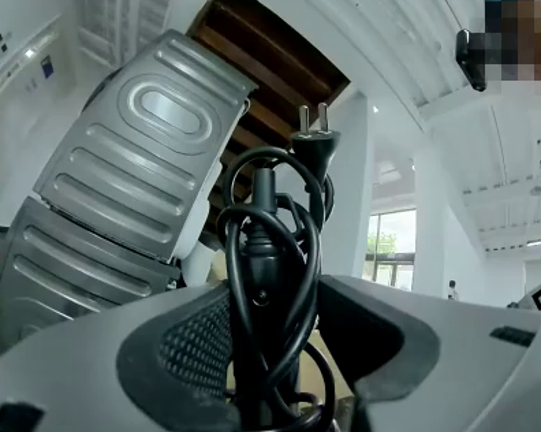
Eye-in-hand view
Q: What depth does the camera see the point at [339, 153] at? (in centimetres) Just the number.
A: 144.4
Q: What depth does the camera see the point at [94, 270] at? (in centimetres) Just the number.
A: 48.9
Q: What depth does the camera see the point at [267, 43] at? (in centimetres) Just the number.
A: 116.7
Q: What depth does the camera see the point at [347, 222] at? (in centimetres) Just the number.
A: 116.0
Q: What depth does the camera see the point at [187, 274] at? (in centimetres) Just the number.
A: 126.5
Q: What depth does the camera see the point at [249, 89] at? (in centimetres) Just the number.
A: 81.1
